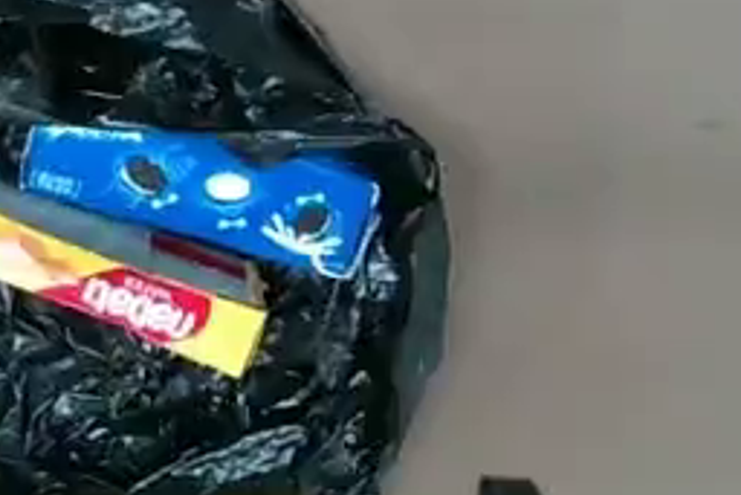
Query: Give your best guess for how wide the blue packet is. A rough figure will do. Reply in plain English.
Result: The breadth of the blue packet is about 52 millimeters.
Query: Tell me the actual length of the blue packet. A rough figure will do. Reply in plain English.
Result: The object referred to as the blue packet is roughly 176 millimeters long.
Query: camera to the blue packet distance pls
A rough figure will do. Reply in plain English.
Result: The depth of the blue packet is 564 millimeters.
